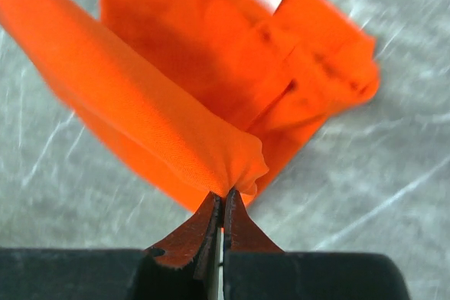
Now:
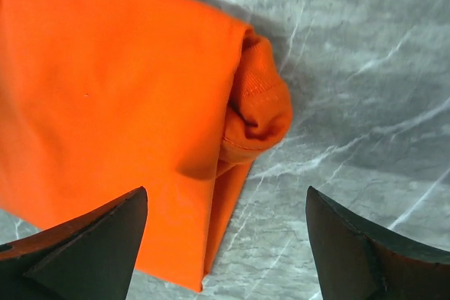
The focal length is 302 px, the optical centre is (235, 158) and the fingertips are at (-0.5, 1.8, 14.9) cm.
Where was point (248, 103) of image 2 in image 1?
[355, 71]
